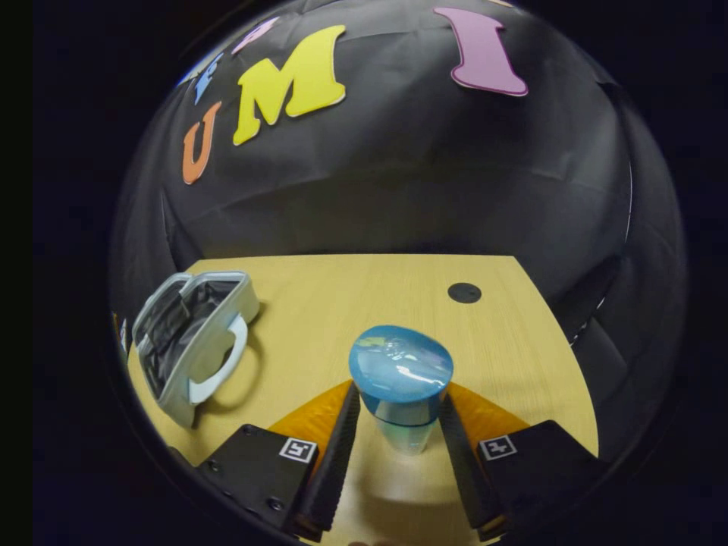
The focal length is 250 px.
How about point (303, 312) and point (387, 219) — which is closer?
point (303, 312)

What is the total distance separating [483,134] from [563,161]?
20.3 centimetres

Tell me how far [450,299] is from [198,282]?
523 millimetres

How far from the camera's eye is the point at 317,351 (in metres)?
0.320

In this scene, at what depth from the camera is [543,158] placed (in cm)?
39.3

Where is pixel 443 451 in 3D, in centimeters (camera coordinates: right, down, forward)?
(6.9, 18.9, 16.6)

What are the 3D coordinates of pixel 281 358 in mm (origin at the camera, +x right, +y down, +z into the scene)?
(-118, 130, 314)

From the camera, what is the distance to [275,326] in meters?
0.382

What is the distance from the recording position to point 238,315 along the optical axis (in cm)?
33.6

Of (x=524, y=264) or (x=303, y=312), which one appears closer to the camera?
(x=303, y=312)

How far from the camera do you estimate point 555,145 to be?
1.194 ft

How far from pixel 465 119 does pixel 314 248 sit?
0.512 meters

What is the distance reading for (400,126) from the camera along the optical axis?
440 mm

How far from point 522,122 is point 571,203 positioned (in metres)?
0.250

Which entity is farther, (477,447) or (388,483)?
(388,483)

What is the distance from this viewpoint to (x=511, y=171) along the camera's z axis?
436mm

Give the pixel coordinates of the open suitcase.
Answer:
[177,334]

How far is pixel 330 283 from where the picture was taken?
1.582 feet

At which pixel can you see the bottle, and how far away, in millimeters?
[401,365], 90 millimeters
